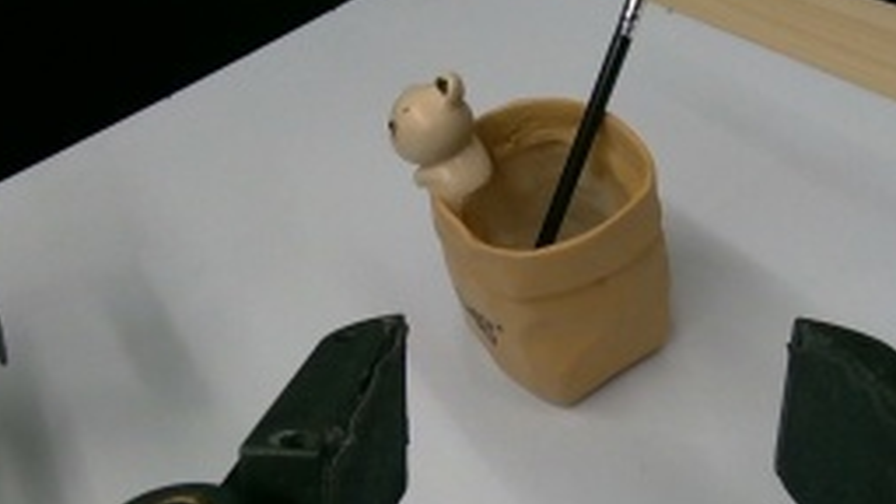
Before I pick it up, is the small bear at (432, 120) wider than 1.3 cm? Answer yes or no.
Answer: yes
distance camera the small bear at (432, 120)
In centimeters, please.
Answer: Roughly 22.8 cm from the viewpoint.
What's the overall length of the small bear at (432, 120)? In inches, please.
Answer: I'd put the small bear at (432, 120) at 1.5 in.
